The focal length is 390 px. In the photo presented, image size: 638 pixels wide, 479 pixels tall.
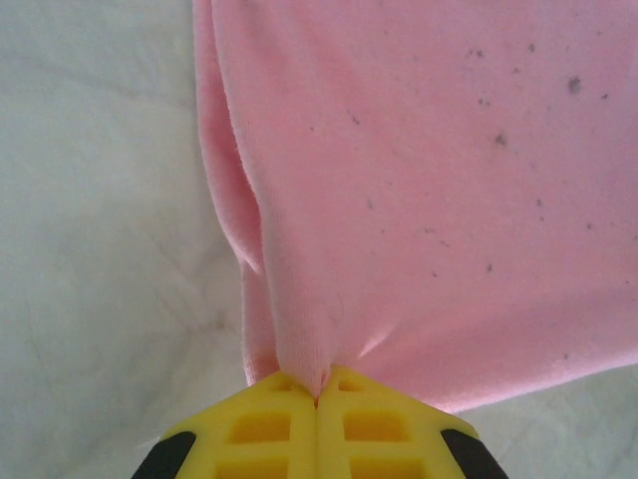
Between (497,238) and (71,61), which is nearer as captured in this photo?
(71,61)

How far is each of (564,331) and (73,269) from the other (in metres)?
0.166

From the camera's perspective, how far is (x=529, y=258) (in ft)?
0.486

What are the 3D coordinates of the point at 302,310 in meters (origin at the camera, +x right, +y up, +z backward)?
(-0.002, -0.016, -0.088)

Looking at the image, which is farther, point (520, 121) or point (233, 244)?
point (520, 121)

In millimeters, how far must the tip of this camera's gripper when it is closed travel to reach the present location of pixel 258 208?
49

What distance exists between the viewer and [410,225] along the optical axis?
13.0 cm

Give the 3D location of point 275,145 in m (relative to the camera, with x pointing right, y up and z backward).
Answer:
(-0.011, 0.027, -0.110)

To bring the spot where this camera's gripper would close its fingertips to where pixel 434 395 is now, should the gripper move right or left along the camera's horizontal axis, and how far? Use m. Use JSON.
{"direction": "right", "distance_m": 0.038}

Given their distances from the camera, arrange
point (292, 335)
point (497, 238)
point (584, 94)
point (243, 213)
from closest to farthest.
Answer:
point (292, 335) < point (243, 213) < point (497, 238) < point (584, 94)

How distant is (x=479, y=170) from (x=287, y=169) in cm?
7.6

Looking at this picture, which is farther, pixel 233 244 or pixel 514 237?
pixel 514 237

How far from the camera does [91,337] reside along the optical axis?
0.106 meters

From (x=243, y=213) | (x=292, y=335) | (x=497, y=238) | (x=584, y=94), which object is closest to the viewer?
(x=292, y=335)

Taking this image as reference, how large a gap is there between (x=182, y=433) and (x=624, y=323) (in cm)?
17.3

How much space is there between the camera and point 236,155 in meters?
0.109

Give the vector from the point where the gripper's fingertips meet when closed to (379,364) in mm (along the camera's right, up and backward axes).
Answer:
(19, -2, -24)

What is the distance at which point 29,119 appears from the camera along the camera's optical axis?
100mm

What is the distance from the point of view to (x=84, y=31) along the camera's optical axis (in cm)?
10.5

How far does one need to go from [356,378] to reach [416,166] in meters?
0.079

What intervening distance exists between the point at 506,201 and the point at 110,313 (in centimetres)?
14.0

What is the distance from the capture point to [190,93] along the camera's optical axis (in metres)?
0.117

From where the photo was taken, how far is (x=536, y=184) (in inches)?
6.09

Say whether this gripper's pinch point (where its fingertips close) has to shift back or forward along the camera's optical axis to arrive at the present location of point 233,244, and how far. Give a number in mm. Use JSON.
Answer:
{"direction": "forward", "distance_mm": 20}

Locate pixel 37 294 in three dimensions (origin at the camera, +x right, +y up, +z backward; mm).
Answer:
(-72, -14, -101)

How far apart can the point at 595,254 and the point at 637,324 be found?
0.037 metres

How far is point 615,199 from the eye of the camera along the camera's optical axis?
0.167 meters
